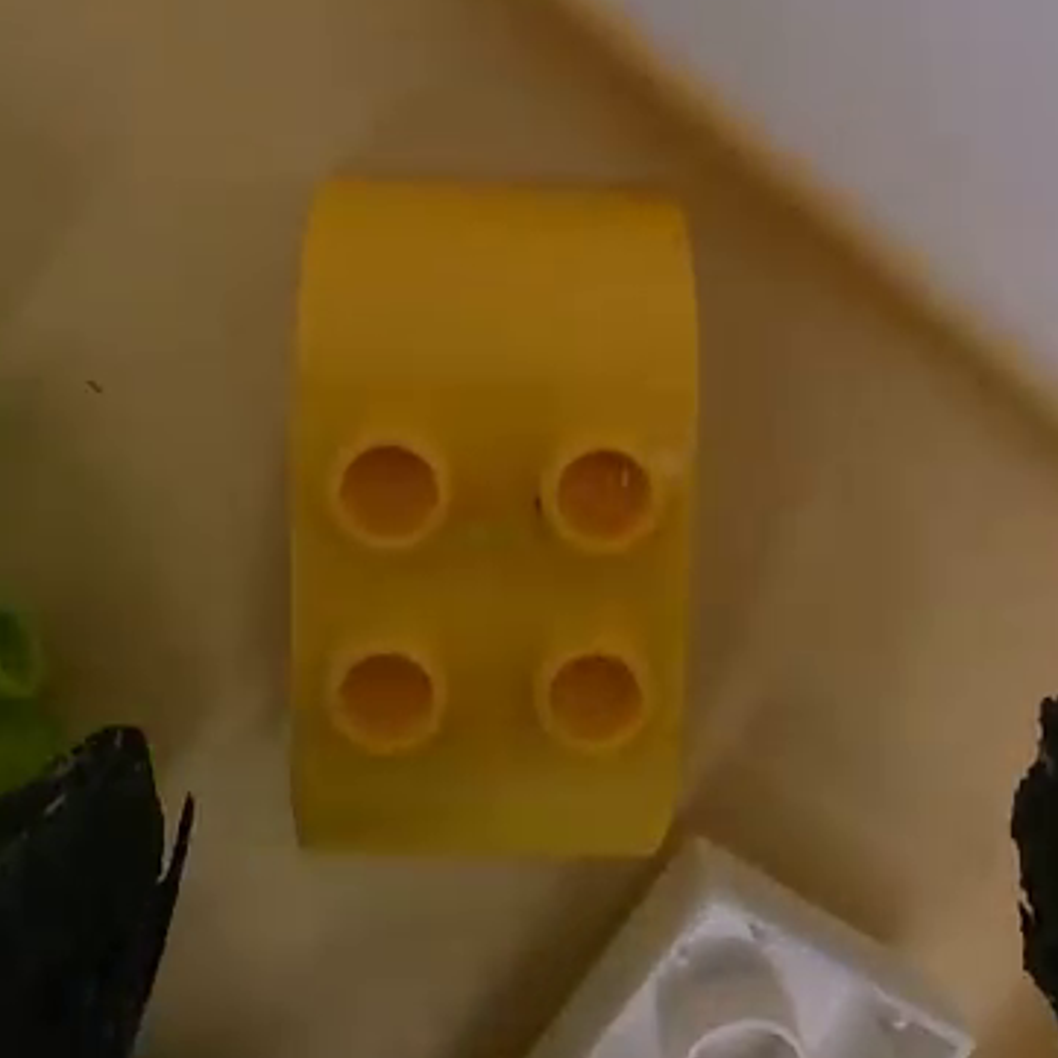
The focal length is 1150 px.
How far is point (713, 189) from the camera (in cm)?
10.7
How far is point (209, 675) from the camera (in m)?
0.111
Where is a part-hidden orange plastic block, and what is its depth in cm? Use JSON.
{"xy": [499, 338], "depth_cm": 8.9}
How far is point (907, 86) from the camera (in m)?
0.110
